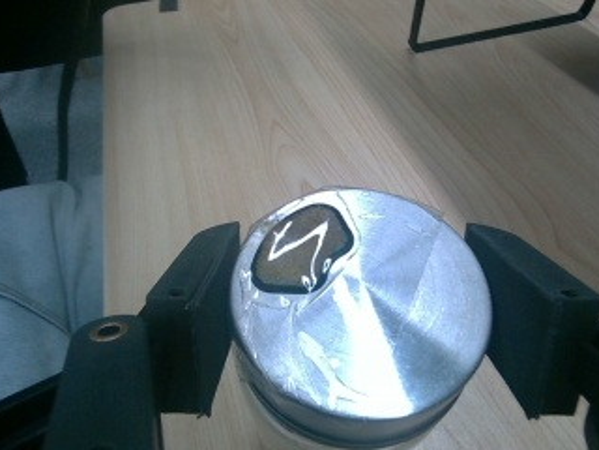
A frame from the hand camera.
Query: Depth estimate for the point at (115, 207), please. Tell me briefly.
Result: Estimated at 15.1 in.
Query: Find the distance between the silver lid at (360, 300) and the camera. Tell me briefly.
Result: Close to 3.2 in.
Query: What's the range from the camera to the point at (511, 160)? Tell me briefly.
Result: The depth is 15.6 in.
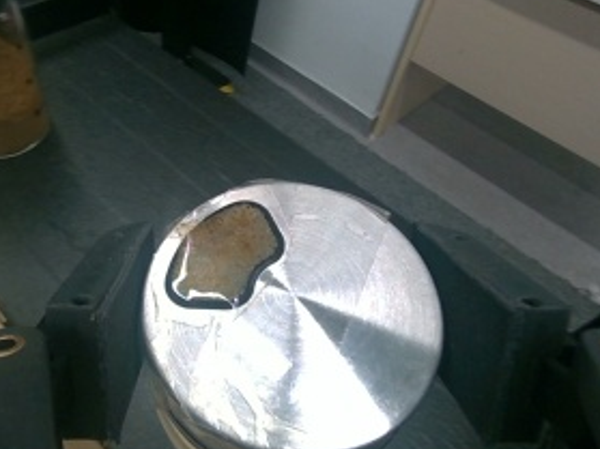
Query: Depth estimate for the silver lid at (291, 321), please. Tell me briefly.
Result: Estimated at 3.3 in.
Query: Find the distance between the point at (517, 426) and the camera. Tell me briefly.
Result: Close to 3.2 in.
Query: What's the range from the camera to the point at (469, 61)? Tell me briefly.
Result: The depth is 60.6 in.
